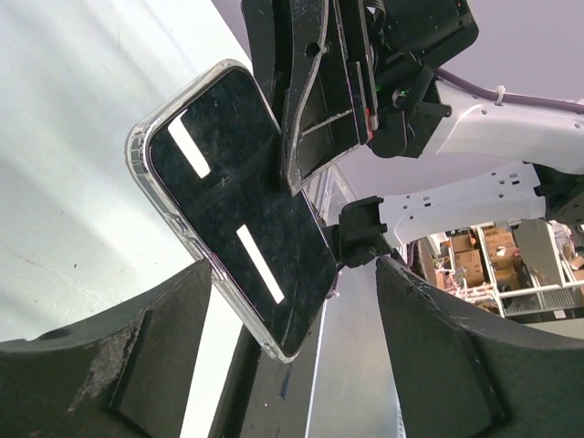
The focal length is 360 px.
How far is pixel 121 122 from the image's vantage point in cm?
35.6

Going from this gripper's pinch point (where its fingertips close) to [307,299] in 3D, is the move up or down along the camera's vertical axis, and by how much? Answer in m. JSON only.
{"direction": "down", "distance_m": 0.027}

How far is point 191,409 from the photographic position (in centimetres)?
33.4

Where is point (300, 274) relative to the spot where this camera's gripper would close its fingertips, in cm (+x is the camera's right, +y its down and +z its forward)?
(0.5, 1.2, 5.1)

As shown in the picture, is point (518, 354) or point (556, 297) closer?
point (518, 354)

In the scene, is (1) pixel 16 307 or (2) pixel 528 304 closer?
(1) pixel 16 307

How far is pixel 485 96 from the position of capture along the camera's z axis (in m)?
0.33

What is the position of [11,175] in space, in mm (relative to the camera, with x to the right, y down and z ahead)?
(-209, -34, 259)

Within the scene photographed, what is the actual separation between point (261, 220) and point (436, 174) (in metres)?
0.73

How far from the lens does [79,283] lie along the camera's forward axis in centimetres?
27.9

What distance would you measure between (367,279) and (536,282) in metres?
3.51

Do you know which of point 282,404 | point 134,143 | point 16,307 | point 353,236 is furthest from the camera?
point 353,236

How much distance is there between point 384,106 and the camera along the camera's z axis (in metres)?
0.30

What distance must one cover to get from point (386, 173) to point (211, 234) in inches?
29.24

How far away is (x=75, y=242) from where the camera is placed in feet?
0.94

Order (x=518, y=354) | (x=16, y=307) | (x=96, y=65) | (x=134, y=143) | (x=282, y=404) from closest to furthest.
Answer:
(x=518, y=354) < (x=134, y=143) < (x=16, y=307) < (x=96, y=65) < (x=282, y=404)

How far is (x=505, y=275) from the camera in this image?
367.3 cm

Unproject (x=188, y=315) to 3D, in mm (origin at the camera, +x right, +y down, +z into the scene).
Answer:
(-36, 32, 120)

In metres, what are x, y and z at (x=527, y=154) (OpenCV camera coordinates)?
(0.234, -0.068, 0.355)

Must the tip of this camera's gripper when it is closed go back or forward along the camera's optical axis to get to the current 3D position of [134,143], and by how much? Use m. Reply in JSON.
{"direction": "back", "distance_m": 0.025}

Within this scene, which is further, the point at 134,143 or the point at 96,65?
the point at 96,65

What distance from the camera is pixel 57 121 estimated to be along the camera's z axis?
30.0 cm

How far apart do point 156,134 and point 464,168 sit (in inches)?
30.90

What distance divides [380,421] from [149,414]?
692mm

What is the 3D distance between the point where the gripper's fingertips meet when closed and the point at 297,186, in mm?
50

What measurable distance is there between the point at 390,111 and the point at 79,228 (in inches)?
10.90

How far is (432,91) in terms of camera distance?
32.7 cm
